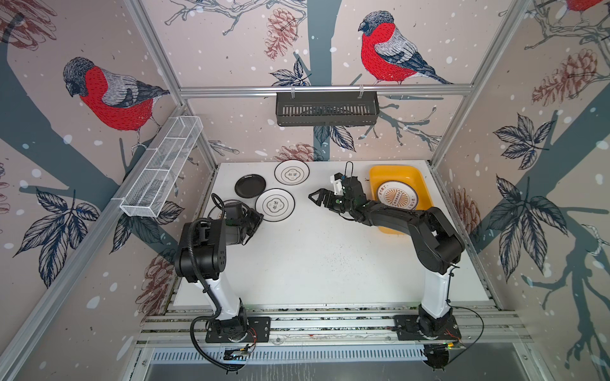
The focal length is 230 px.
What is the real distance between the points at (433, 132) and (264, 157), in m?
0.86
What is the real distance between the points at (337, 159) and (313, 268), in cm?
59.9
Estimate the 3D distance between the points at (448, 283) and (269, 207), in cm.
72.2
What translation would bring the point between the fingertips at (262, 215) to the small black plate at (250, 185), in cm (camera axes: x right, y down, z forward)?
-8.5, -13.0, 11.3
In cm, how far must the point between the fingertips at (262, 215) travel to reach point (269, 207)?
5.2
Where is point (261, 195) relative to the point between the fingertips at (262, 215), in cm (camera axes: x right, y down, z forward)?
-1.5, -8.8, 5.5
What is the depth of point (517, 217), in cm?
75.0
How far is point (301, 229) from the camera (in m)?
0.98
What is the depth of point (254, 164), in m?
1.23
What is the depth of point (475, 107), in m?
0.98
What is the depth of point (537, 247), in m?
0.68
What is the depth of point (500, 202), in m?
0.81
